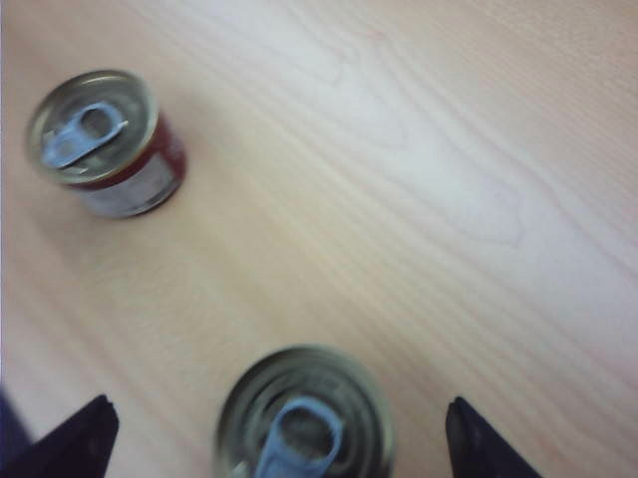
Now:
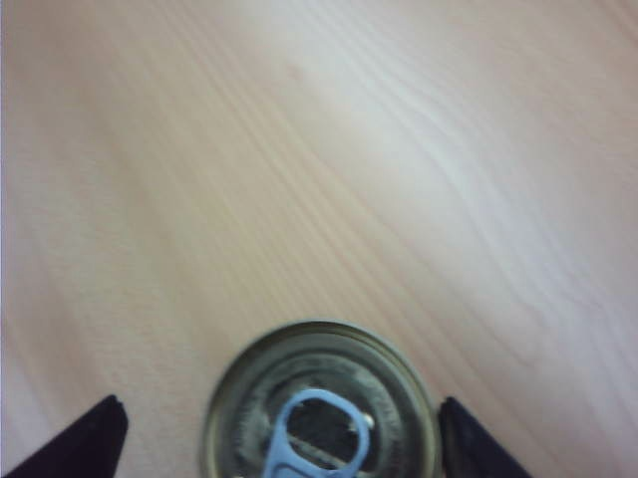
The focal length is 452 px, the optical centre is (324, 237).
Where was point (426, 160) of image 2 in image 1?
out of view
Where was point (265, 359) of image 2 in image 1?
moved
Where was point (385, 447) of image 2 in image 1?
moved
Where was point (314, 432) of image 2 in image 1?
moved
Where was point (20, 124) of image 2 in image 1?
out of view
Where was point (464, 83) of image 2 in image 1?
out of view
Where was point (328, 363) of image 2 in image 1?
moved
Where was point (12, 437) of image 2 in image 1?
out of view
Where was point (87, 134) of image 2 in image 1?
out of view
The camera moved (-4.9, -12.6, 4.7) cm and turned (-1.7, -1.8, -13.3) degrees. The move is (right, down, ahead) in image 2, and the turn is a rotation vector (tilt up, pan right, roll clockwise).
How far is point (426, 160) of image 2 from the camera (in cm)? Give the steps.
In image 1: out of view, so can't triangulate
Estimated depth ≈ 21.6 cm
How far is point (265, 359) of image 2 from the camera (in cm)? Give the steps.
In image 1: it moved, so can't triangulate
Estimated depth ≈ 11.0 cm
